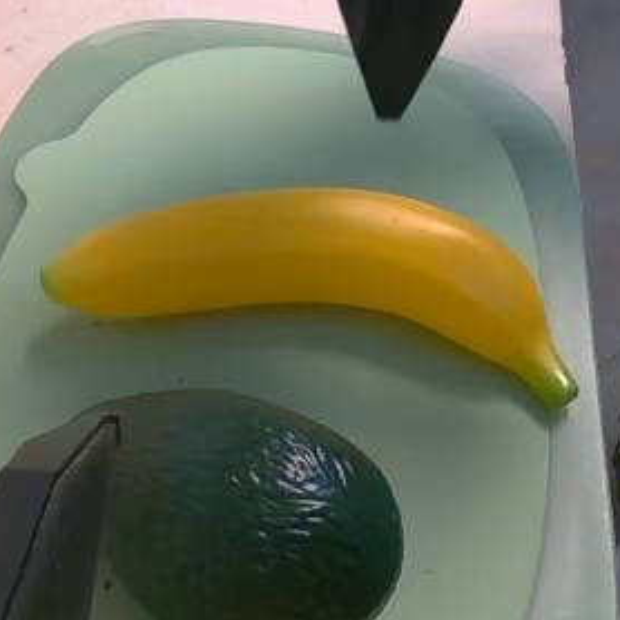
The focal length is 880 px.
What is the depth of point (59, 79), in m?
0.34
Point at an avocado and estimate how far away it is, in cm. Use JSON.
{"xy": [253, 520], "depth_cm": 16.6}
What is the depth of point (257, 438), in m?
0.18
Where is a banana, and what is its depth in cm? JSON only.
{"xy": [386, 253], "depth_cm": 25.0}
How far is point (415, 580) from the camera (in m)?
0.22
